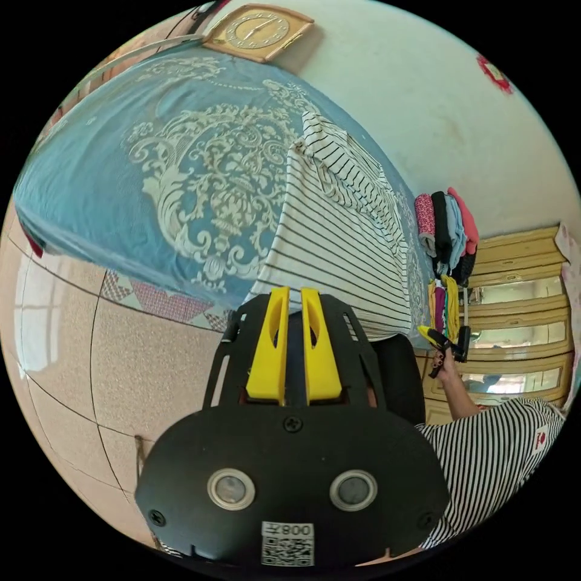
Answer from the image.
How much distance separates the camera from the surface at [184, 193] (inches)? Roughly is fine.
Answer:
8 inches.
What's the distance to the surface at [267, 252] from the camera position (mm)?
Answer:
287 millimeters.
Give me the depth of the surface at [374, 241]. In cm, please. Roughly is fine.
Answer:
52 centimeters.
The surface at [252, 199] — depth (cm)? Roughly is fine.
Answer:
28 centimeters.
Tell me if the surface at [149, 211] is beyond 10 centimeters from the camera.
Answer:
Yes.
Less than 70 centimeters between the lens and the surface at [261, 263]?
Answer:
Yes.
